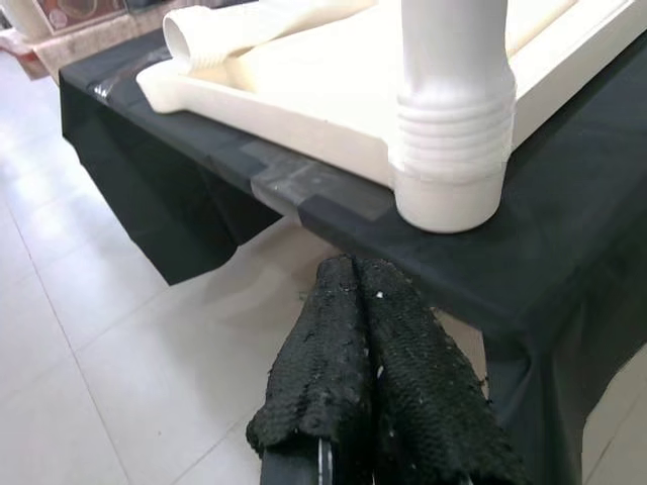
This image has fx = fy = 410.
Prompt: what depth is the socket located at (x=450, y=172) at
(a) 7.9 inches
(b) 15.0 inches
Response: a

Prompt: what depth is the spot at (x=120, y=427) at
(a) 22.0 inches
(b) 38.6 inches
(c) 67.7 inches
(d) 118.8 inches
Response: b

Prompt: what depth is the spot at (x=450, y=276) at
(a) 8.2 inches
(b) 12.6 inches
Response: a

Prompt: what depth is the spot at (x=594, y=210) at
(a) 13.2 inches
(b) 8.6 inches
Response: b

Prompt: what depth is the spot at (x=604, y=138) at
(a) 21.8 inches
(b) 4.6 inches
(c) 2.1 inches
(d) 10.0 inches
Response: d

